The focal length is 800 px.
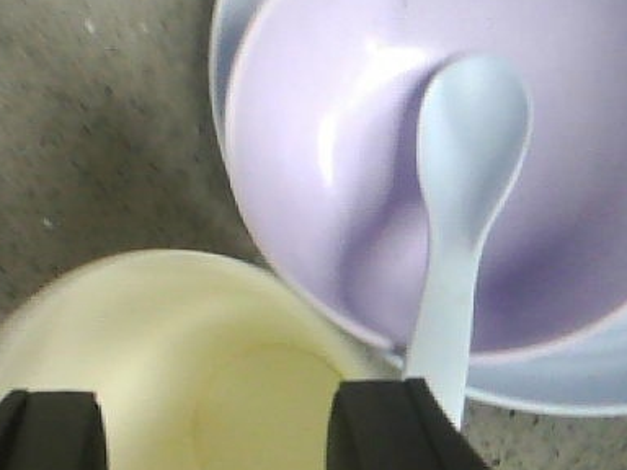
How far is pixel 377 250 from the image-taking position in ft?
0.925

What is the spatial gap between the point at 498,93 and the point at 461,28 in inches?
1.05

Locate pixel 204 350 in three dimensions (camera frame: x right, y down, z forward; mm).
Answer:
(-34, 36, 248)

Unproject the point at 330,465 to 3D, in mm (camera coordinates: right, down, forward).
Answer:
(2, 31, 110)

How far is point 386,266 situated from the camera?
0.280m

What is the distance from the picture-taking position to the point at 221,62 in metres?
0.276

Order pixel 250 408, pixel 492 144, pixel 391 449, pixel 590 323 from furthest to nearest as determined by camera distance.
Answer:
pixel 492 144, pixel 250 408, pixel 590 323, pixel 391 449

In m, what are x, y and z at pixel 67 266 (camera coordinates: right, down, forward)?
(-0.093, 0.012, 0.298)

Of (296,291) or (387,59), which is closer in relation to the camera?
(296,291)

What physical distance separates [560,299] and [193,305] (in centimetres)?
10.9

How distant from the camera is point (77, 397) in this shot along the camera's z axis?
10.1cm

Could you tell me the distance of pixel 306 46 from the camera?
272 mm

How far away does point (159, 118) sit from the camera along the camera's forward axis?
12.05 inches

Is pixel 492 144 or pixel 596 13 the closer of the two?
pixel 596 13

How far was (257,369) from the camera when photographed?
261mm

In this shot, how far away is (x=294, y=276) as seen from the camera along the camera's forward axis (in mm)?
240

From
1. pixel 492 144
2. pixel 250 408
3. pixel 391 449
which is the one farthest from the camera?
pixel 492 144

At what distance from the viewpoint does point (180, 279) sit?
0.194 meters

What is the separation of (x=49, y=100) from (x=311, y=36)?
0.110m

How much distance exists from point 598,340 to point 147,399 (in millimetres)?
143

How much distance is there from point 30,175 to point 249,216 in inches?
4.40

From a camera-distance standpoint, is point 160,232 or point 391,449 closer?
point 391,449

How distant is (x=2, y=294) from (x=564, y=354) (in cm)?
19.9
